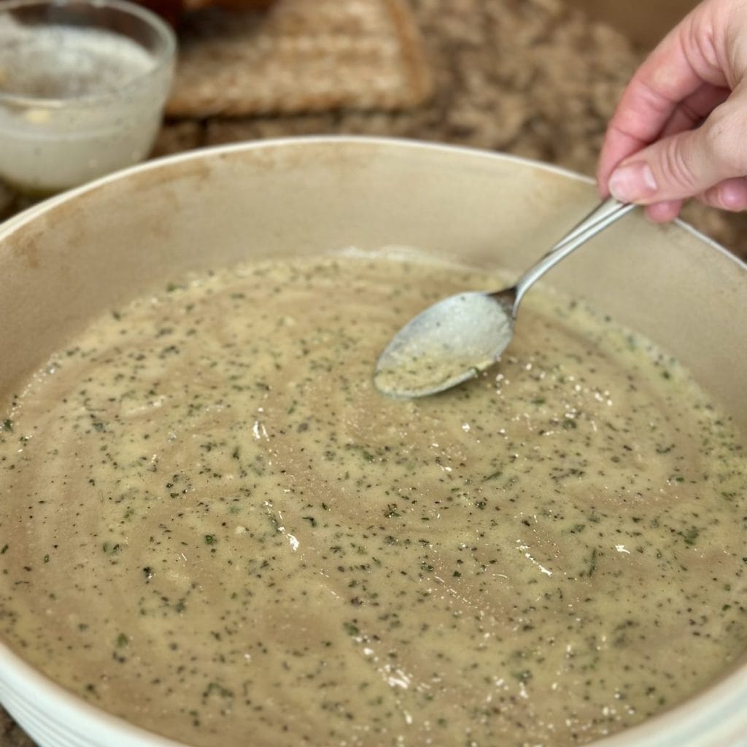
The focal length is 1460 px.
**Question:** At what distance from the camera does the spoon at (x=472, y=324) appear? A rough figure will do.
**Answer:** 53cm

